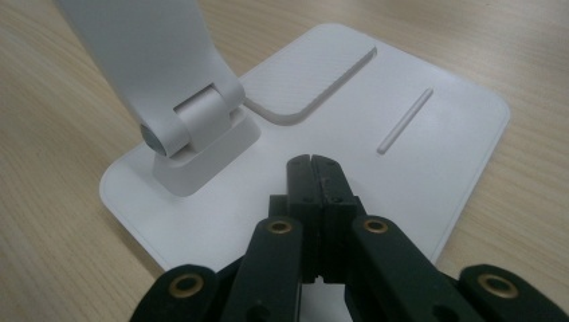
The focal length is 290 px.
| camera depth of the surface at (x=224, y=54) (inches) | 7.9 |
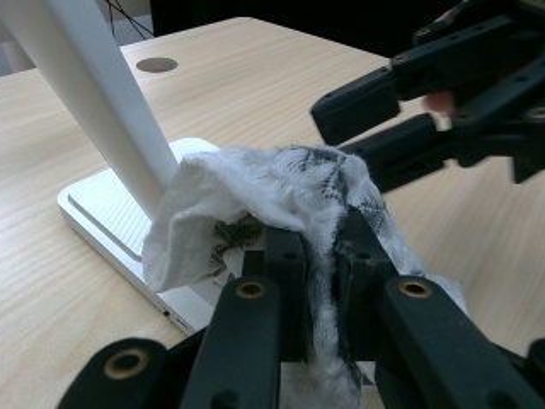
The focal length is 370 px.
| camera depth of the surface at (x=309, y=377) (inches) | 3.3 |
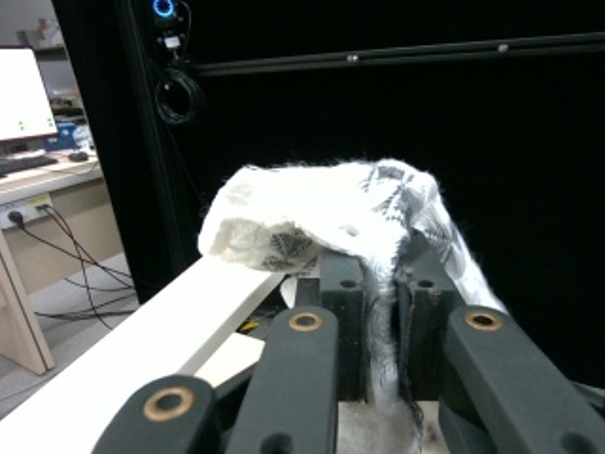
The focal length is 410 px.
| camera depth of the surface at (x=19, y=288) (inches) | 61.2 |
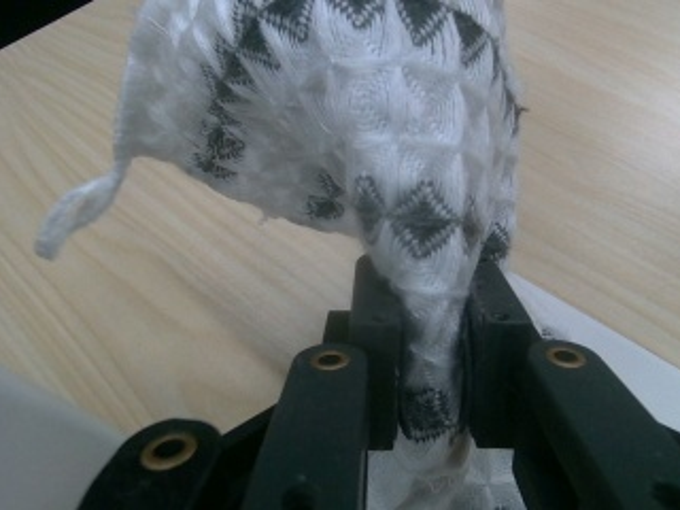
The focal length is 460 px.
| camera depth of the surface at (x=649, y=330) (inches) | 6.3 |
